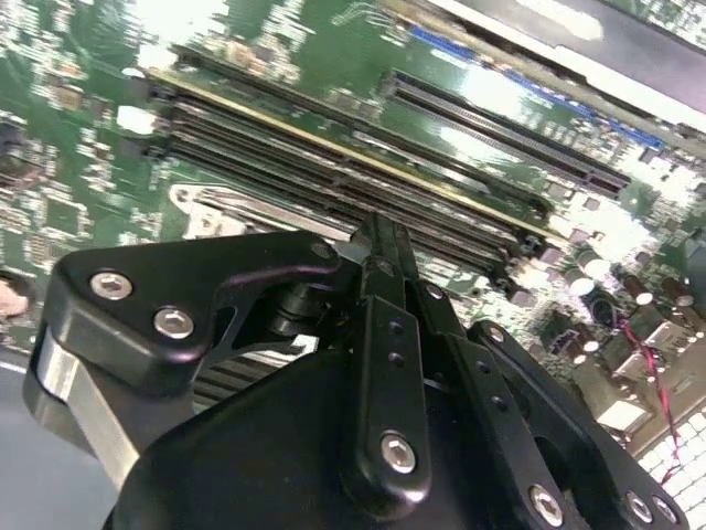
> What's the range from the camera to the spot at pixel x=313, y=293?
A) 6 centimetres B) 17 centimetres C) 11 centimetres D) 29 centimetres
C
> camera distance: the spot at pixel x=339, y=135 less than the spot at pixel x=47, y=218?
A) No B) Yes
B
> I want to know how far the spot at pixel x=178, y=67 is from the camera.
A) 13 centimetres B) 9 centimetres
A
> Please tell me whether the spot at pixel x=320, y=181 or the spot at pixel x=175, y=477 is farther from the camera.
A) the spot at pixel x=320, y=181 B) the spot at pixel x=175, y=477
A
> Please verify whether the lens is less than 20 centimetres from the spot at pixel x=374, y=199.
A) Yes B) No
A
